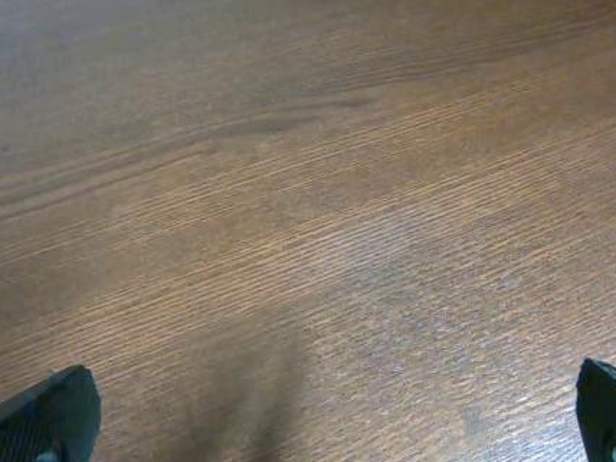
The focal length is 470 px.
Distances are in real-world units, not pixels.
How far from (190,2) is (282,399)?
0.28m

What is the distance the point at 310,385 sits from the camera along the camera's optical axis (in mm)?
191

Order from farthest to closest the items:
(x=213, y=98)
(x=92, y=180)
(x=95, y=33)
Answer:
(x=95, y=33) → (x=213, y=98) → (x=92, y=180)

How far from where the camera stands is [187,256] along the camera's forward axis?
0.733 ft

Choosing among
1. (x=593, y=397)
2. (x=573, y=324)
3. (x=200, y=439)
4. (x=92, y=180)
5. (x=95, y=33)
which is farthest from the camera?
(x=95, y=33)

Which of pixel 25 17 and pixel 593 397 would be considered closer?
pixel 593 397

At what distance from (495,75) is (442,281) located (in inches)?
6.13

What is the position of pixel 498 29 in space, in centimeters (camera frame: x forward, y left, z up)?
(31.9, -13.3, 14.1)

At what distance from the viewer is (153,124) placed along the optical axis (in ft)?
0.89

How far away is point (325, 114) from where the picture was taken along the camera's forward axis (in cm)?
27.4

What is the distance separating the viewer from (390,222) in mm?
233

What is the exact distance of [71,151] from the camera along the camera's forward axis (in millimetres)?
259

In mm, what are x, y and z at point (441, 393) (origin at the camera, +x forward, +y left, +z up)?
(189, -54, -66)

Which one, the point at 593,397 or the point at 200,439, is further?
the point at 200,439

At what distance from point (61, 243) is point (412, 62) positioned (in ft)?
0.76

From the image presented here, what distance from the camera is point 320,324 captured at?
8.09 inches

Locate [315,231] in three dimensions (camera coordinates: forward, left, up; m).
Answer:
(0.231, -0.004, 0.000)

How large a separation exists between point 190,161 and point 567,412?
21.3 centimetres

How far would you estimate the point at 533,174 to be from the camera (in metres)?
0.25

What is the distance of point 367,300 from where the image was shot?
0.21 metres

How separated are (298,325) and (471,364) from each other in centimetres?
7.5

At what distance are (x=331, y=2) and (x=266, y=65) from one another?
84 millimetres

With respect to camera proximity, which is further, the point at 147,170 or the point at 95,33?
the point at 95,33
